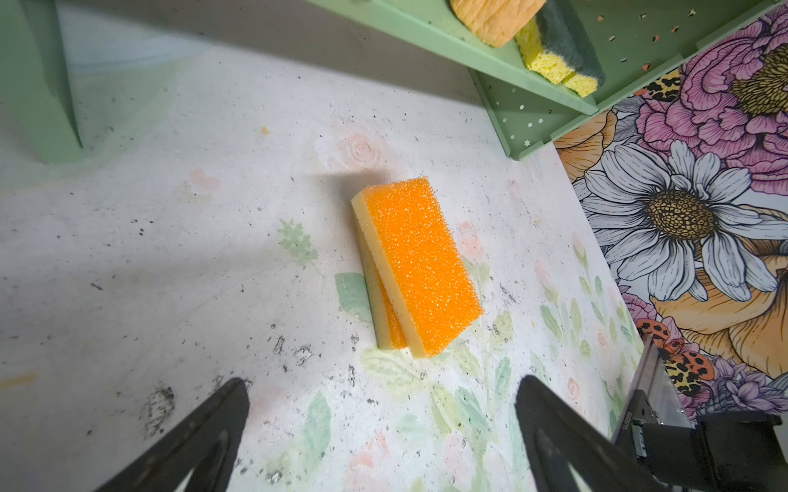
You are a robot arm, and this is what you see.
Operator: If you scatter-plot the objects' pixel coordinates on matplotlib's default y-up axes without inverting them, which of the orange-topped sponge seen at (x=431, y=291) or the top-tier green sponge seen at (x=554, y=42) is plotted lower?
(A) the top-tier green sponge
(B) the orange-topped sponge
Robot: (A) the top-tier green sponge
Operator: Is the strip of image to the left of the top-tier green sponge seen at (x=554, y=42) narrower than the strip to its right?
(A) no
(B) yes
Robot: (A) no
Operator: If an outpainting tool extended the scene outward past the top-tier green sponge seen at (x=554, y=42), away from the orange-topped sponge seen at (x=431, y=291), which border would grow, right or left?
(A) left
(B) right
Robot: (B) right
